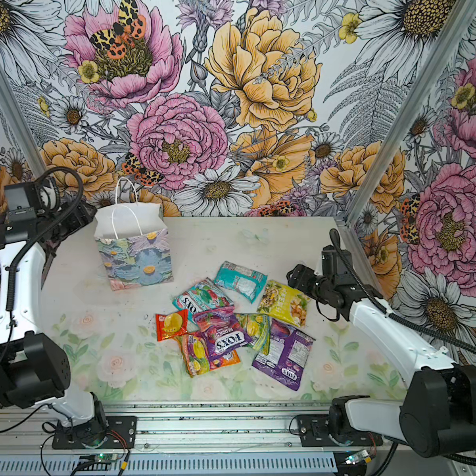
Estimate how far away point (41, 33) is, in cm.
78.1
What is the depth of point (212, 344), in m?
0.851
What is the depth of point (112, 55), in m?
0.822
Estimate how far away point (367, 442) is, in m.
0.739
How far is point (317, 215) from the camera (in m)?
1.277
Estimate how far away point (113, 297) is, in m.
1.014
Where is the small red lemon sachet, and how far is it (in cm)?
(172, 325), 93.2 cm
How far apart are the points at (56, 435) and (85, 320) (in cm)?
31.3
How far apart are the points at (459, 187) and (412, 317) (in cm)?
40.4
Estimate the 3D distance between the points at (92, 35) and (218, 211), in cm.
72.5
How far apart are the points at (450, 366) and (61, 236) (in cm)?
74.4
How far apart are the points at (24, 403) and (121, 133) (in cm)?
80.8
